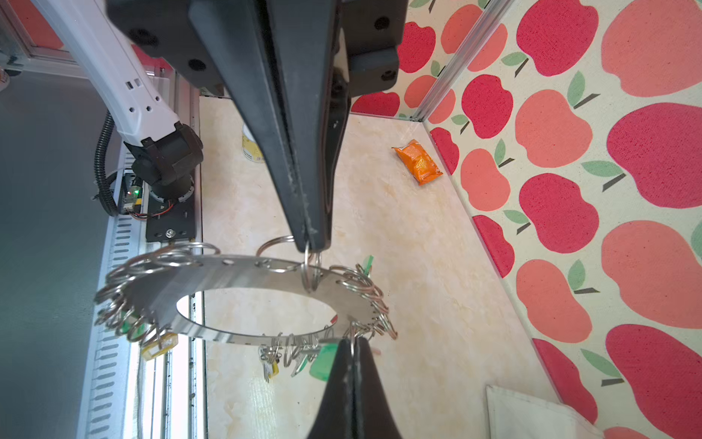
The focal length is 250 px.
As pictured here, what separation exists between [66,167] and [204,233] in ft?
0.793

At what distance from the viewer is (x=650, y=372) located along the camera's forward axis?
497 millimetres

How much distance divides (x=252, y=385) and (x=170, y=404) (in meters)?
0.104

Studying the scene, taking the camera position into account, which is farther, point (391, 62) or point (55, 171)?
point (55, 171)

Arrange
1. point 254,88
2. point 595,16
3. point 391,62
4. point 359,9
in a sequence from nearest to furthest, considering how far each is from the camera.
1. point 254,88
2. point 359,9
3. point 391,62
4. point 595,16

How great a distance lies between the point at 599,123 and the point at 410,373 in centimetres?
62.1

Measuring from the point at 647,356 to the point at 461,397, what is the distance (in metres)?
0.366

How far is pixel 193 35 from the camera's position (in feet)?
0.288

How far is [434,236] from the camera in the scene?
0.679 metres

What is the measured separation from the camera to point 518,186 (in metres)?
0.674

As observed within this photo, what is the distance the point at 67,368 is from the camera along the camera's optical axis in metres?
0.335

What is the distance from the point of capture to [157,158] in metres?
0.354

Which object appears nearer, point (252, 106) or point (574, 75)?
point (252, 106)

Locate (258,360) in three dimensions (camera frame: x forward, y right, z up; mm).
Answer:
(414, -148, -210)

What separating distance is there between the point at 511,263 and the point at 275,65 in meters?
0.803

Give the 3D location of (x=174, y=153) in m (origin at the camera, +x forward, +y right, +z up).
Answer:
(0.371, -0.260, 0.093)

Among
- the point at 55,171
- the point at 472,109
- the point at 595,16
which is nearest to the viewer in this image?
the point at 55,171

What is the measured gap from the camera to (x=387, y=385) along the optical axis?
0.471m

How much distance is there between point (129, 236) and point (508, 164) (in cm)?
86.3

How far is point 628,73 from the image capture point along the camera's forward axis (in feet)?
1.564

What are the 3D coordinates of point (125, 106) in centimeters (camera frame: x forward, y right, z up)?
(30.9, -28.0, 13.2)

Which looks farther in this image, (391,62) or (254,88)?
(391,62)

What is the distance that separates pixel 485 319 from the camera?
2.039ft
